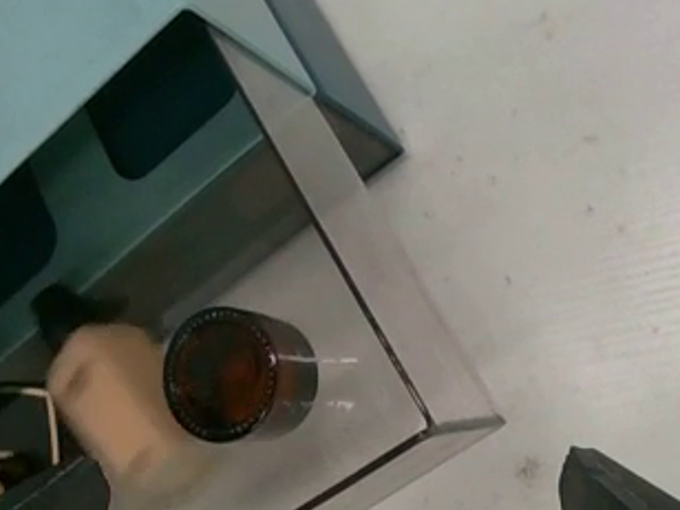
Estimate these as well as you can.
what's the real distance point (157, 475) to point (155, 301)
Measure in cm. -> around 12.0 cm
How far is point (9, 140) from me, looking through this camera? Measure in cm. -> around 28.8 cm
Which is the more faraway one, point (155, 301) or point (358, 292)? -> point (155, 301)
